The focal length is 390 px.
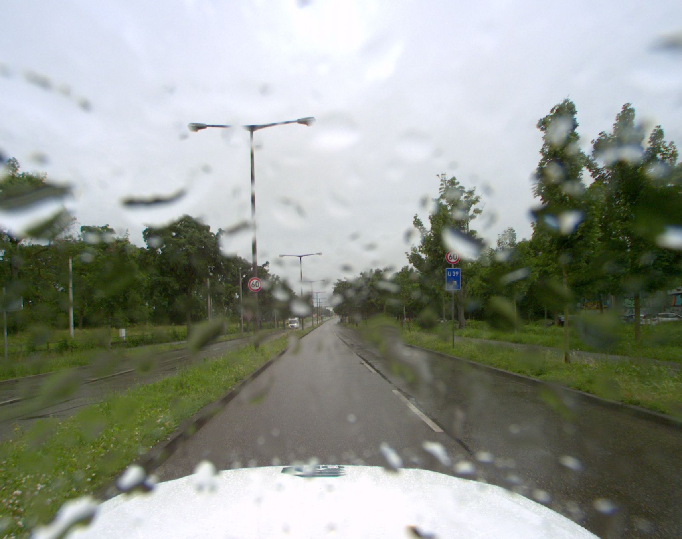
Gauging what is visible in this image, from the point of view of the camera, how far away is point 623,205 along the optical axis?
1490cm

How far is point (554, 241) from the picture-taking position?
33.8 ft

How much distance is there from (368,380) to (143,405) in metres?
5.36

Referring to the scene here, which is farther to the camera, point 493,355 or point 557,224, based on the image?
point 493,355

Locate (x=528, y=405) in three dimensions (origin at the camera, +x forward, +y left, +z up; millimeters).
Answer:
(6616, -3136, -2279)

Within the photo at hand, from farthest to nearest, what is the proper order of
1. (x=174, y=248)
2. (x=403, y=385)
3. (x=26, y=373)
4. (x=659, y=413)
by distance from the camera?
(x=174, y=248)
(x=26, y=373)
(x=403, y=385)
(x=659, y=413)

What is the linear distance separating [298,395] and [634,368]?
6430 mm

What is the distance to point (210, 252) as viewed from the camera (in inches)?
1182

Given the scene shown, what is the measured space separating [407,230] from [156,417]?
13779mm

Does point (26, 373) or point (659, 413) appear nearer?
point (659, 413)

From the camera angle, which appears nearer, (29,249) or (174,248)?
(174,248)

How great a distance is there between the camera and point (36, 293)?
124 ft

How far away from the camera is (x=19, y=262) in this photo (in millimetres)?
39231

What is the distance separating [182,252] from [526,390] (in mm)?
24953

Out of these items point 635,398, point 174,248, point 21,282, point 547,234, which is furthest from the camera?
point 21,282

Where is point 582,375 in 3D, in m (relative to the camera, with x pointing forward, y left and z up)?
(8.33, -4.97, -2.21)

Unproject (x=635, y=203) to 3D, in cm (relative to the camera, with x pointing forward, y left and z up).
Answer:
(1478, -1009, 213)

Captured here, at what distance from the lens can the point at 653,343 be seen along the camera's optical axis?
14.8 m

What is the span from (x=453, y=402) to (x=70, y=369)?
50.9 ft

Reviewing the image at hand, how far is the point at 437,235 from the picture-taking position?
19.8 m

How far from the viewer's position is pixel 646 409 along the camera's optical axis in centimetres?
605

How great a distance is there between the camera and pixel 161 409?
17.7ft

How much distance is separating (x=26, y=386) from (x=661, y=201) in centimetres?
2337
